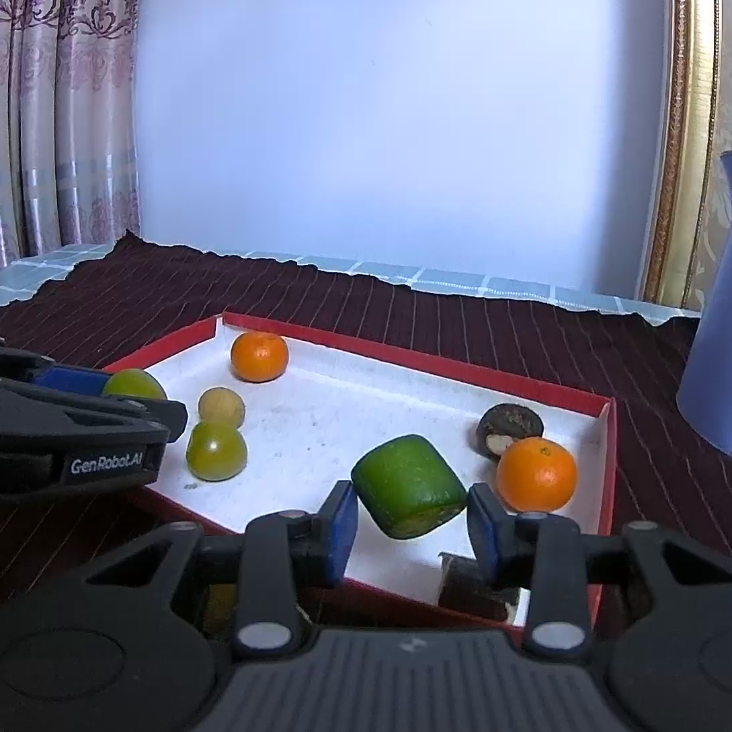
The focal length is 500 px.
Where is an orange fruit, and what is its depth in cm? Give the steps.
Location: (535, 472)
Opposite edges: (496, 474), (577, 474)
Apparent size = 577 − 496 = 81 px
Real size ≈ 4.2 cm
Distance = focal length × real size / apparent size = 500 × 4.2 / 81 = 25.9 cm
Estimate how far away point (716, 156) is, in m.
0.583
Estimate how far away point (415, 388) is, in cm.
35.1
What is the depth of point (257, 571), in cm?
7.2
